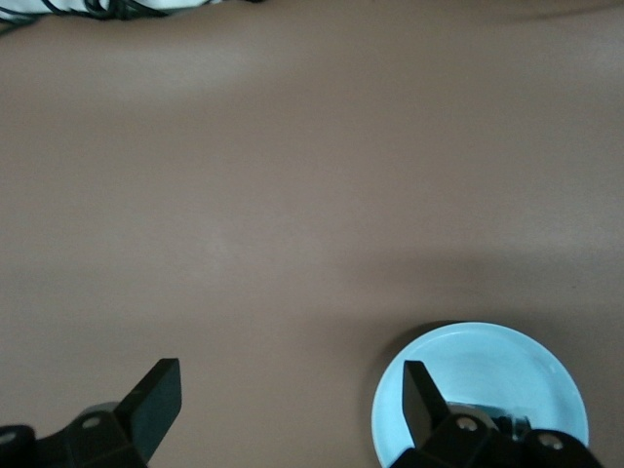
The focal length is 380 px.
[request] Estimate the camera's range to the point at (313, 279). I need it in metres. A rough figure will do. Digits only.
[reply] 0.38
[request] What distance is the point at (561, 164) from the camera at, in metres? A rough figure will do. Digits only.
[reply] 0.36
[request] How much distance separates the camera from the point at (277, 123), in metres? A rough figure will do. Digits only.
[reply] 0.39
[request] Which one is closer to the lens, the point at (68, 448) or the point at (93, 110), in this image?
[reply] point at (68, 448)
